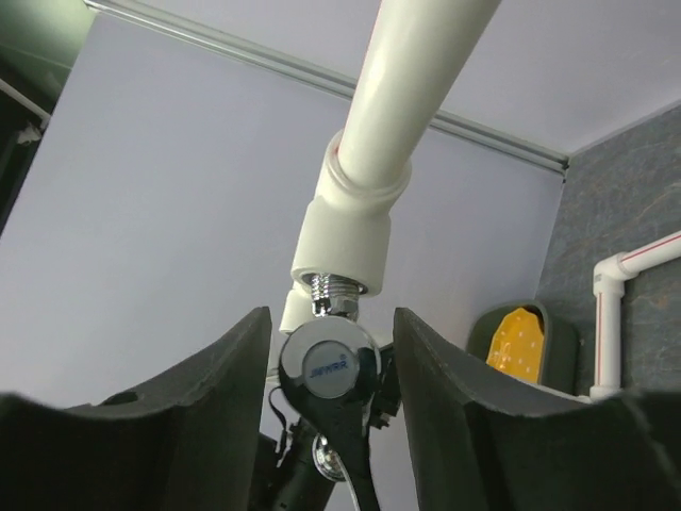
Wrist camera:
Question: How far must I translate sideways so my jaws align with the white pipe located at (424, 39)?
[A] 2.2 centimetres right
[B] 2.2 centimetres left
Answer: A

Question: After a 5 centimetres push forward along its pointing axis, is the end effector still shy of the white pipe located at (424, 39)?
[A] Yes
[B] No
Answer: B

